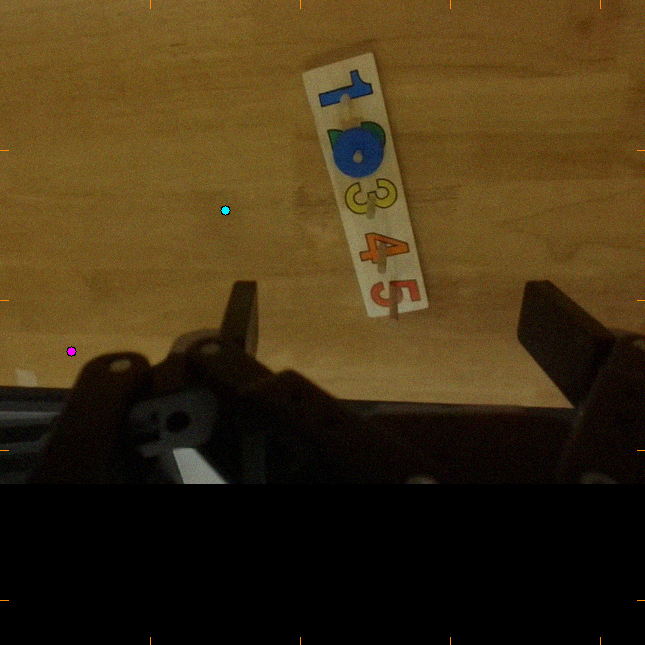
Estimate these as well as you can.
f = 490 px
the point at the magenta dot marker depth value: 0.520 m
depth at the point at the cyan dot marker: 0.428 m
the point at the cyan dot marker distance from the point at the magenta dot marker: 0.252 m
